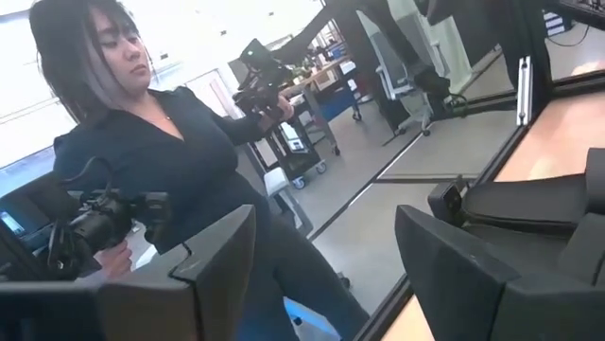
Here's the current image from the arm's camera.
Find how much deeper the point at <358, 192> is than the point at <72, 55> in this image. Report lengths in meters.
2.23 m.

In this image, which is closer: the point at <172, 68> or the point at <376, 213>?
The point at <376, 213>.

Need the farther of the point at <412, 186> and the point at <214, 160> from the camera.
The point at <412, 186>.

